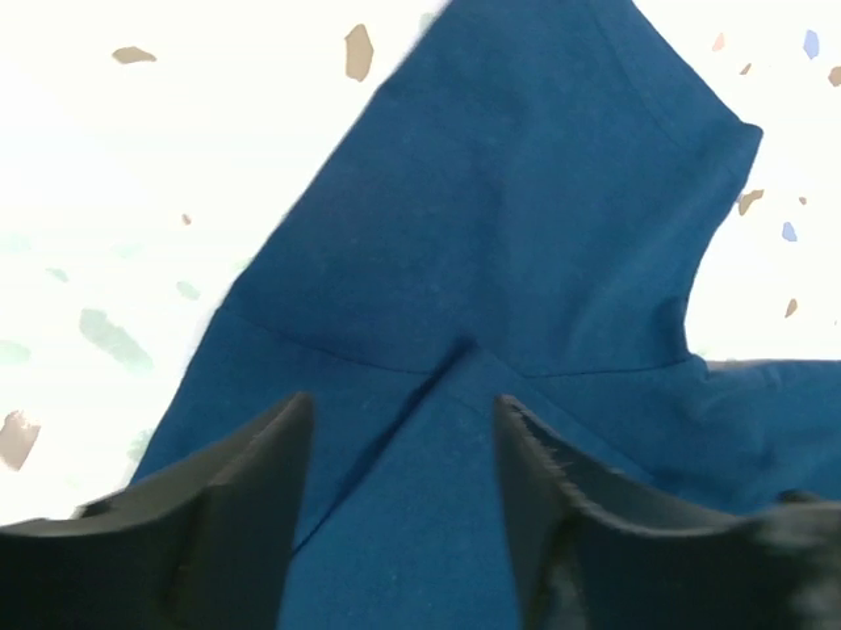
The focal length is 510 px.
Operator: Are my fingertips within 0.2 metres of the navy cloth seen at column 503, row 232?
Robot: yes
